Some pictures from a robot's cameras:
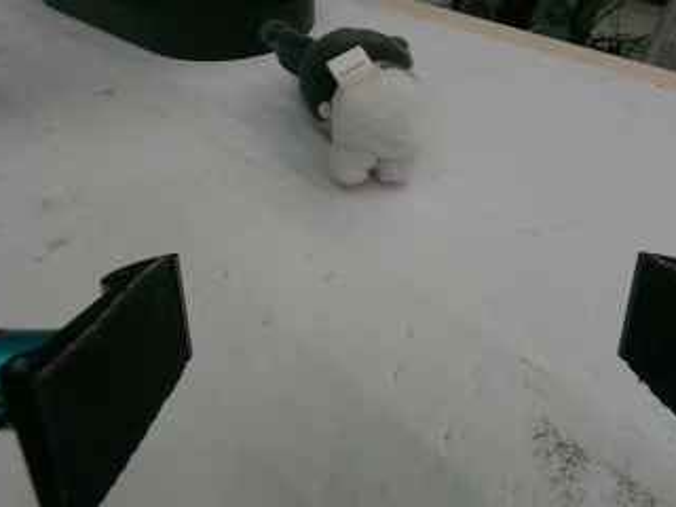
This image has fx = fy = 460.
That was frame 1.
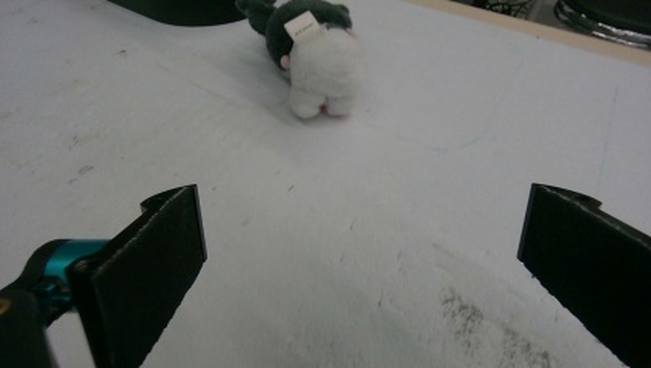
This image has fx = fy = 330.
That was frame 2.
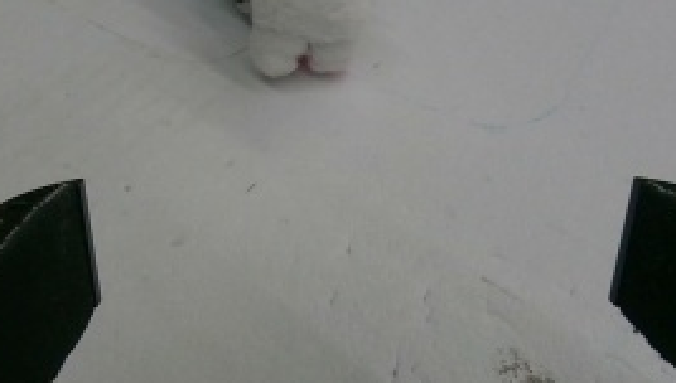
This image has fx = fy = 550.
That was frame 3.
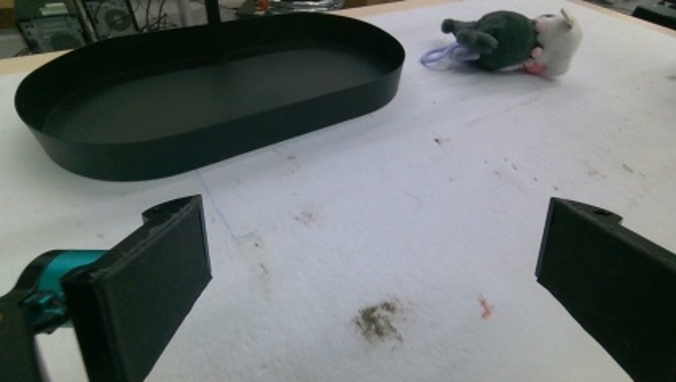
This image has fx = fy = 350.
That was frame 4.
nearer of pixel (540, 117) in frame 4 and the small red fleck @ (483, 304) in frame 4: the small red fleck @ (483, 304) in frame 4
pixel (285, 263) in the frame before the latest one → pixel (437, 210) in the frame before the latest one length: 2 inches
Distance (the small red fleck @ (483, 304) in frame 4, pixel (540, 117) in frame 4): 8 inches
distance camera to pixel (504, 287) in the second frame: 6 inches
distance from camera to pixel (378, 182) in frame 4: 9 inches
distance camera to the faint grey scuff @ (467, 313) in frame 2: 6 inches
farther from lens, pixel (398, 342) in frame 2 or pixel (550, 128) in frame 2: pixel (550, 128) in frame 2
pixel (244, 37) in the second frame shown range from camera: 12 inches
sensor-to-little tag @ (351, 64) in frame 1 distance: 8 inches
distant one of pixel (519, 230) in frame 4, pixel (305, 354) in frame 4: pixel (519, 230) in frame 4
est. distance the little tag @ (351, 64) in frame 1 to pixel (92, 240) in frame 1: 6 inches
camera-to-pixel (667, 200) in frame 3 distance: 3 inches
